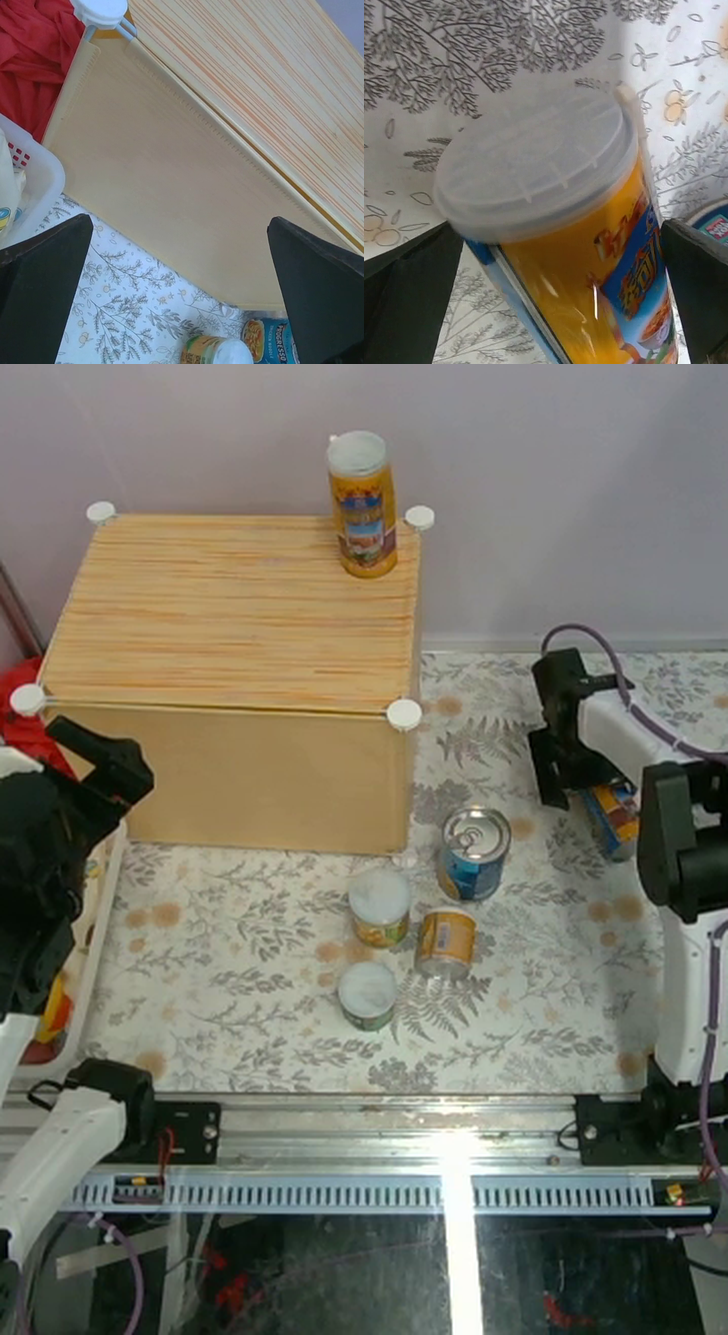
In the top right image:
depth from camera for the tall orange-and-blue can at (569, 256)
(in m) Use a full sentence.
The depth at the tall orange-and-blue can at (569, 256) is 0.106 metres.
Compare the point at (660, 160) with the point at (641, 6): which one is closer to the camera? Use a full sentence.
Between the point at (660, 160) and the point at (641, 6), the one more in the foreground is the point at (641, 6).
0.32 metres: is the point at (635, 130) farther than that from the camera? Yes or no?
no
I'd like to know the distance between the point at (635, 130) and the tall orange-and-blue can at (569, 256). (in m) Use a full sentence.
The vector from the point at (635, 130) to the tall orange-and-blue can at (569, 256) has a length of 0.080 metres.
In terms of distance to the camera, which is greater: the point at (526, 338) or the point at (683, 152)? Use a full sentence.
In this photo, of the point at (526, 338) and the point at (683, 152), the more distant one is the point at (526, 338).
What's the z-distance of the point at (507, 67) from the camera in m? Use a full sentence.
In this image, the depth of the point at (507, 67) is roughly 0.130 metres.
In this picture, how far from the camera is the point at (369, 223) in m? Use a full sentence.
In this image, the depth of the point at (369, 223) is roughly 0.141 metres.
